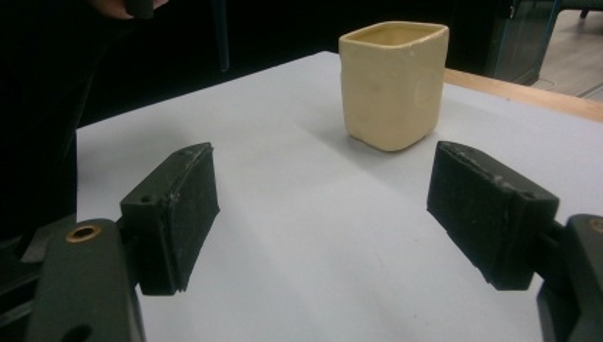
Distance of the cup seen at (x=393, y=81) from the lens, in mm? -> The camera is 273 millimetres from the cup seen at (x=393, y=81).
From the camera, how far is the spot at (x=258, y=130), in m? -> The spot at (x=258, y=130) sits about 0.414 metres away.
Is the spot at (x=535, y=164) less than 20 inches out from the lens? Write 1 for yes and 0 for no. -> 1
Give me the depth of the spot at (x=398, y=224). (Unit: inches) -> It's about 9.6 inches away.
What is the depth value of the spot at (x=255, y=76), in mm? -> Somewhere near 608 millimetres.
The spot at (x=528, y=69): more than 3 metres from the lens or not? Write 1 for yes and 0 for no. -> 0
